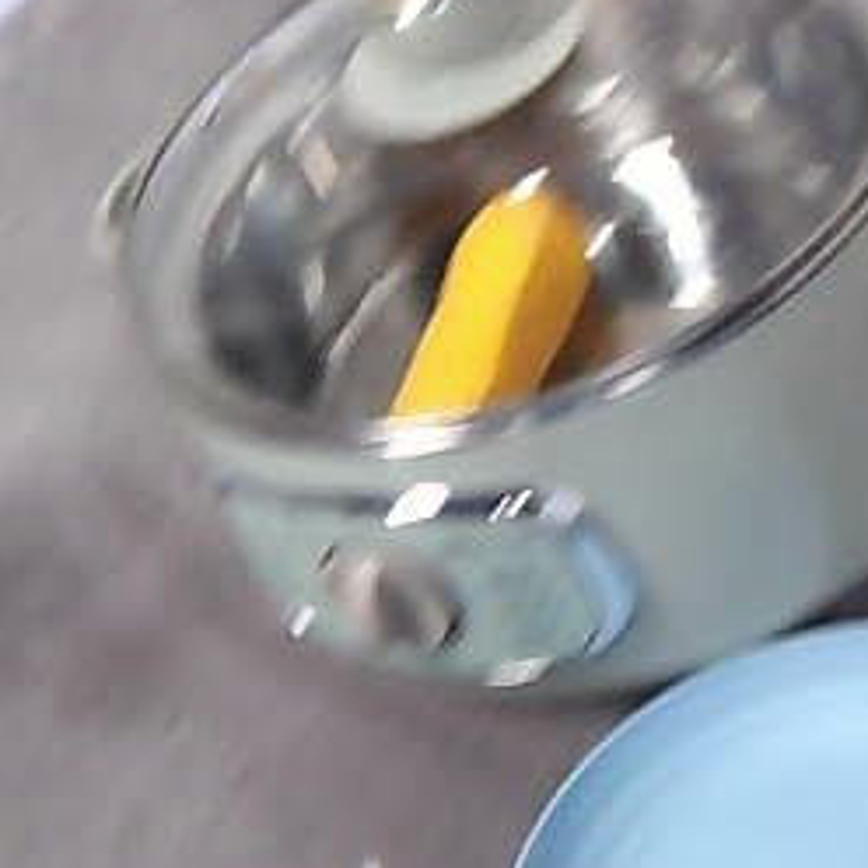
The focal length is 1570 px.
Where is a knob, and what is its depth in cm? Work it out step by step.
Location: (397, 603)
Opposite edges: (324, 590), (460, 603)
Span in pixels = √((460 − 324)² + (603 − 590)²) = 137 px
Physical span ≈ 4.0 cm
Distance = focal length × physical span / span in pixels = 1570 × 4.0 / 137 = 45.8 cm
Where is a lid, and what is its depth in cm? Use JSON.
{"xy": [694, 47], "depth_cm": 49.6}
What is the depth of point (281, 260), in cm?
53.0
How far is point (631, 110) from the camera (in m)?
0.517
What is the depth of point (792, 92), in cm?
47.4
